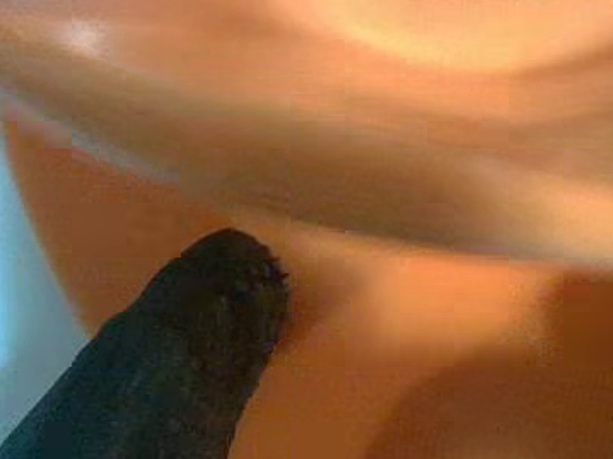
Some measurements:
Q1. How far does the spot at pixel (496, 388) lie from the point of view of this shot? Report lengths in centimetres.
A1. 9.4 centimetres

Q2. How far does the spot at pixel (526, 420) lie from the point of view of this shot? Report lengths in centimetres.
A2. 9.2 centimetres

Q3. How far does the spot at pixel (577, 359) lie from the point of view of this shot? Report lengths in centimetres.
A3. 9.4 centimetres

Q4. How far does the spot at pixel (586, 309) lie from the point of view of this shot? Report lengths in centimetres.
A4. 9.6 centimetres

